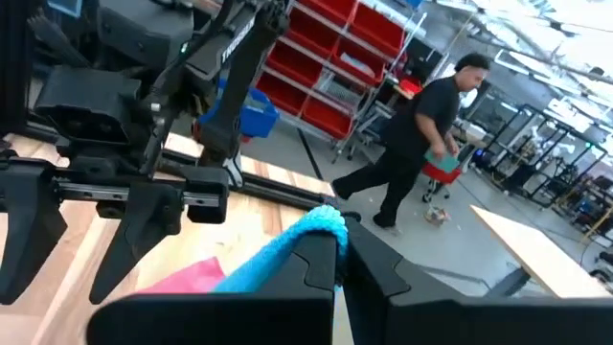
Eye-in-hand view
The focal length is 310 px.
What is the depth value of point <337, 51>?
around 332.6 cm
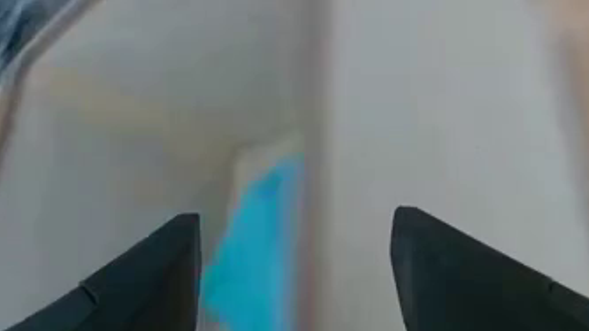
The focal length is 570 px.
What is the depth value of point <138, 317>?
around 6.4 cm
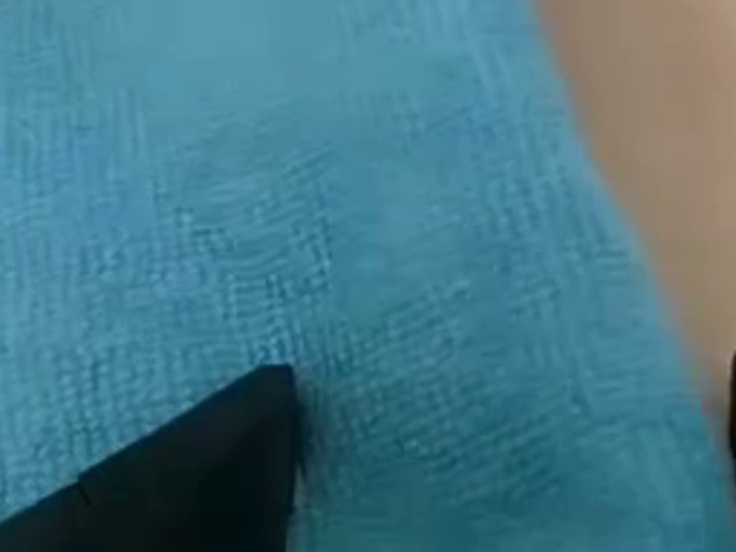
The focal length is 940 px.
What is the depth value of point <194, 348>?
around 11.7 cm
